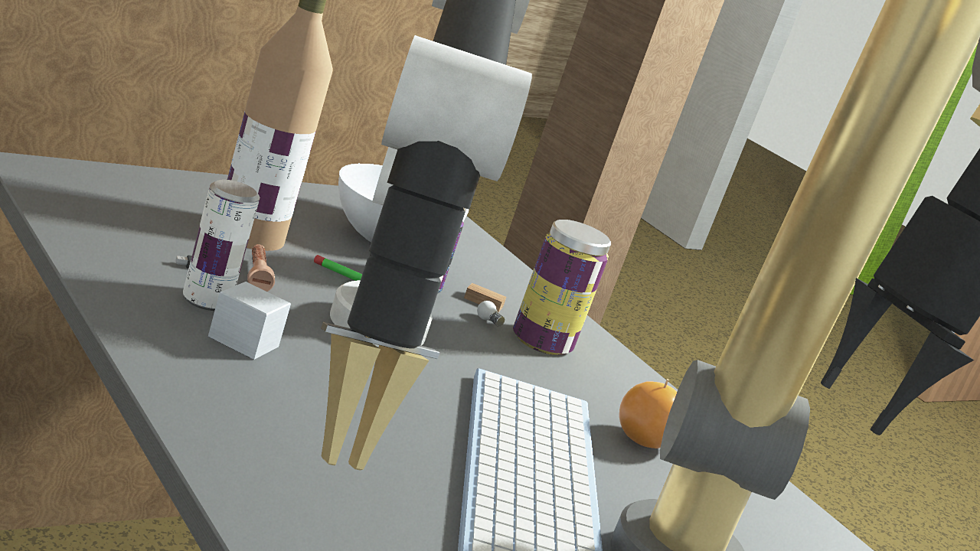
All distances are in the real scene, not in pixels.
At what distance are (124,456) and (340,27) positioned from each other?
784 mm

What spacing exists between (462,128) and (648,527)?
43.3 centimetres

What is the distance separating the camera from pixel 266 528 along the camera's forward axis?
3.314 ft

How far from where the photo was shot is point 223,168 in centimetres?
190.4

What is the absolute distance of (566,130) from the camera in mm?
2964

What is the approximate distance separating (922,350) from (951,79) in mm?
268

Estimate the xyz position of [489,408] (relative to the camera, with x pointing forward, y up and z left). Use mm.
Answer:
(1298, -138, 0)

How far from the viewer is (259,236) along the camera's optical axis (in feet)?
5.01

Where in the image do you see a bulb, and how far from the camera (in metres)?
(490, 313), 1.542 metres

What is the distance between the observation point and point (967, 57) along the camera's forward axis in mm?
905

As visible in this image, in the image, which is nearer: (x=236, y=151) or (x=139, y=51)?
(x=236, y=151)

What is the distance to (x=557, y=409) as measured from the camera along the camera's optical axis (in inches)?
53.08

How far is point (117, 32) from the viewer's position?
1.72 metres

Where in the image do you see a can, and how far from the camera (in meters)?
(220, 242), 1.307 meters

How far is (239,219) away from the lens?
1302 mm

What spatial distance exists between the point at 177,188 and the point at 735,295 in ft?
9.85

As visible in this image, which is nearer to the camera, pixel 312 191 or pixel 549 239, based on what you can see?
pixel 549 239

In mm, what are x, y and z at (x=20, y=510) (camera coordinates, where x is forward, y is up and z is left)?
(1993, -375, 748)

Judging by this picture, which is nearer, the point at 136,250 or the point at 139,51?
the point at 136,250
